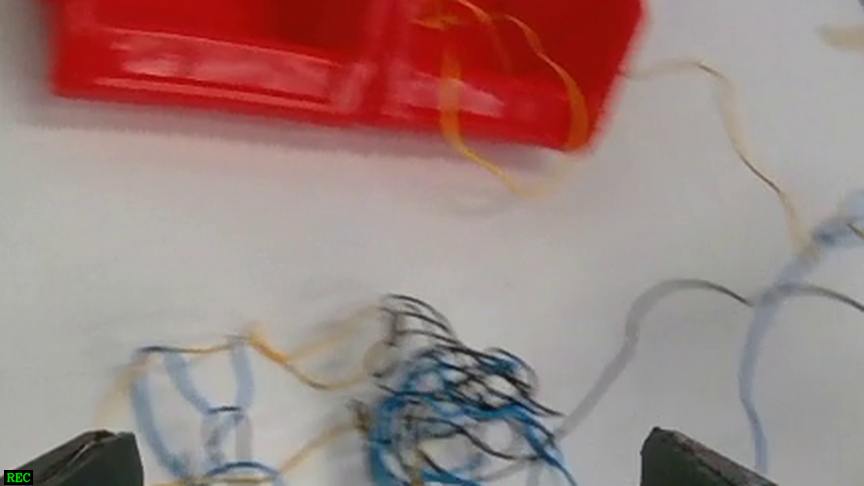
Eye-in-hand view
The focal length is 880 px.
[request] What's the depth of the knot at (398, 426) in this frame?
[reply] approx. 35.4 cm
